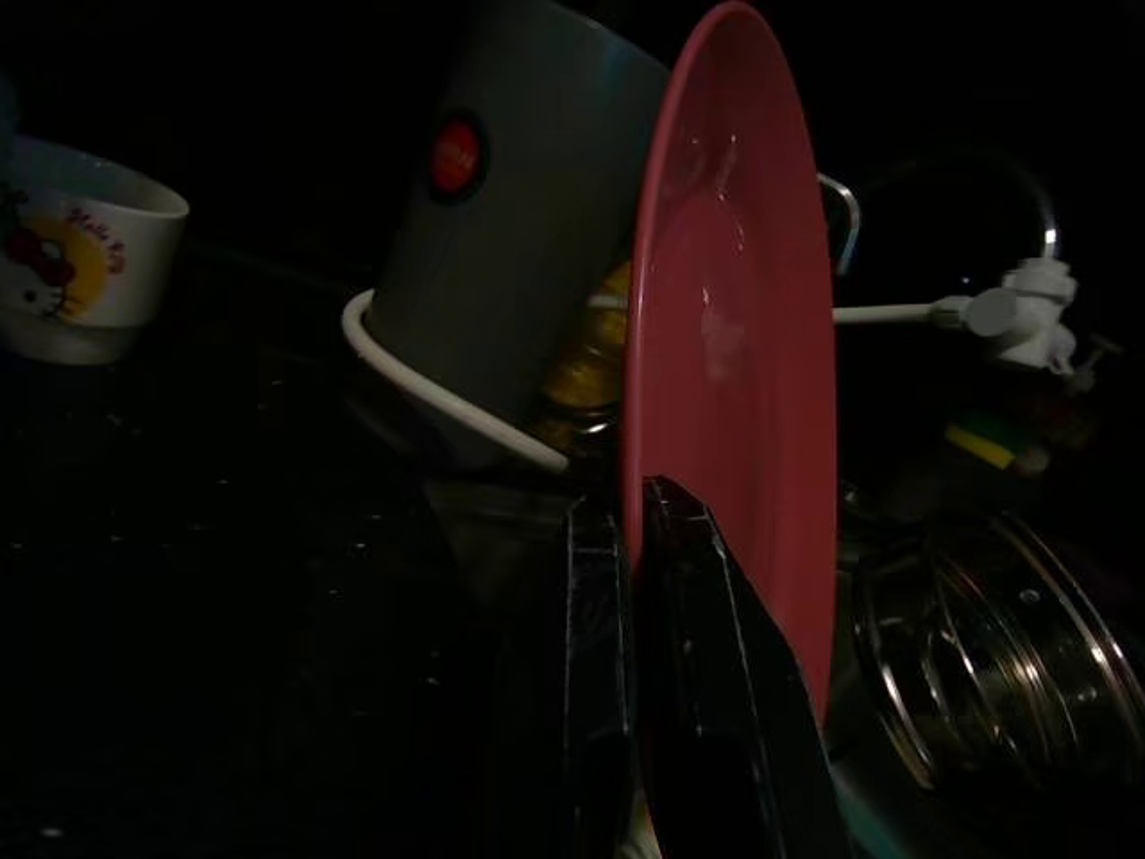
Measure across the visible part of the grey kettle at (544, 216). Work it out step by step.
True span ≈ 11.1 cm
Opposite edges: (420, 173), (620, 243)
Span in the image = √((620 - 420)² + (243 - 173)²) = 212 px
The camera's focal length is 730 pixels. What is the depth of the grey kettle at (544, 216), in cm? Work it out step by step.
Depth = focal length × true span / span in the image = 730 × 11.1 / 212 = 38.2 cm
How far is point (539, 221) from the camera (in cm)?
36.6
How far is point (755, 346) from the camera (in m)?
0.23
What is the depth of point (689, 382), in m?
0.19
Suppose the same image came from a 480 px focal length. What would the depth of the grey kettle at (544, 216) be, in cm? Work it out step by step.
Depth = focal length × true span / span in the image = 480 × 11.1 / 212 = 25.1 cm
